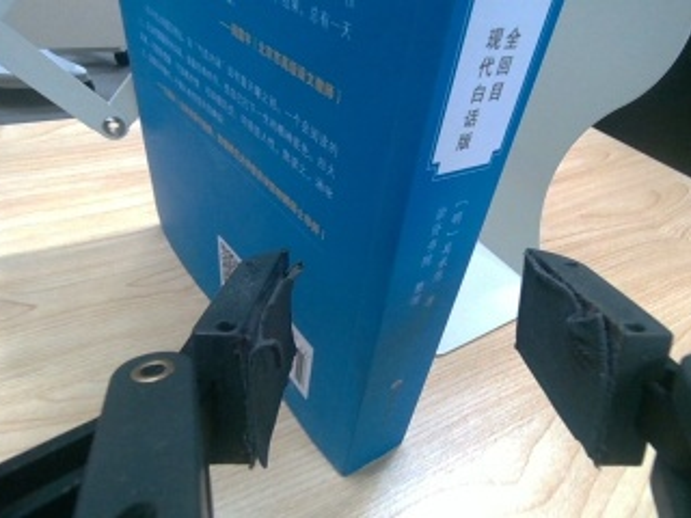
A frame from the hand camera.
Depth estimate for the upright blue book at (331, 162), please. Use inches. About 4.0 inches from the camera.
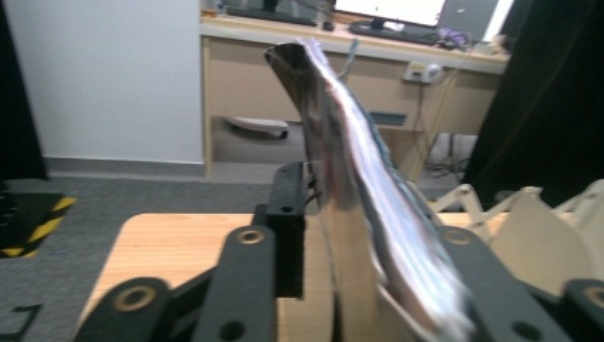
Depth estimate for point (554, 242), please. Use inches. About 11.3 inches from the camera.
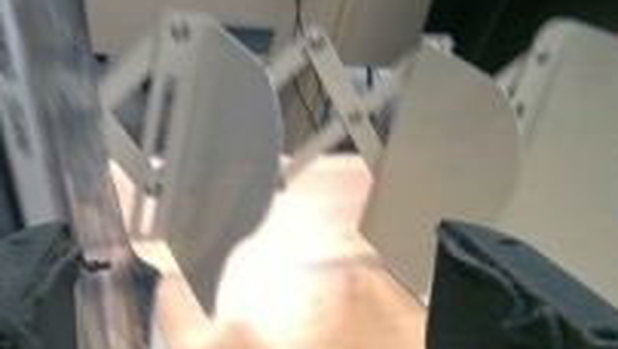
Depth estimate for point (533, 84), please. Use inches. About 18.2 inches from the camera.
